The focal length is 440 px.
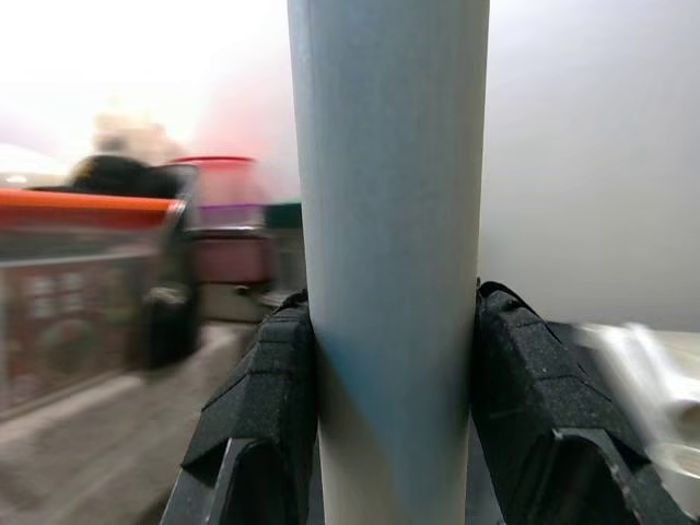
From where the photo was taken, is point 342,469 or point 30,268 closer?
point 342,469

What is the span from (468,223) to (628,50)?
102.4cm

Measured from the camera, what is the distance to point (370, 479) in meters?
0.09

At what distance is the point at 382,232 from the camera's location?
0.235 feet

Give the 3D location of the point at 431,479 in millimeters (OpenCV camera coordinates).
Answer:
(15, 41, 85)

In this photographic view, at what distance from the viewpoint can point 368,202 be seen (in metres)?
0.07

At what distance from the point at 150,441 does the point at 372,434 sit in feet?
2.41

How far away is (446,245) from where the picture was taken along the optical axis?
0.07m

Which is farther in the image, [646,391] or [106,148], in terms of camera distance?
[106,148]

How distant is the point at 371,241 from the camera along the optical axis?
0.07 metres

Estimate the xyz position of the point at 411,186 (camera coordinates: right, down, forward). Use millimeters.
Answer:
(9, -12, 70)

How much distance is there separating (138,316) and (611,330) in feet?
2.59

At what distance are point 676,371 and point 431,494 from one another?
67.3 centimetres

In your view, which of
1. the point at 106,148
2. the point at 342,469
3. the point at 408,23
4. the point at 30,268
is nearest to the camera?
the point at 408,23

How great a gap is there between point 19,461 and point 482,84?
25.48 inches

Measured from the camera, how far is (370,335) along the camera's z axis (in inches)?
3.00

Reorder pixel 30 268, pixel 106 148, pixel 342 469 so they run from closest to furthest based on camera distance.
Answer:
pixel 342 469 → pixel 30 268 → pixel 106 148

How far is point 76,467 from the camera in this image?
577 millimetres

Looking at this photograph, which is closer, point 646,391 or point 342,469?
point 342,469

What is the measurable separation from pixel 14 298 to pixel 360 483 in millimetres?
624

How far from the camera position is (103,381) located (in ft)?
2.16

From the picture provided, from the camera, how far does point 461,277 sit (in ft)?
0.26

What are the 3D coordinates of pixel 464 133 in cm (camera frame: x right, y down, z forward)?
(1.8, -2.1, 7.2)
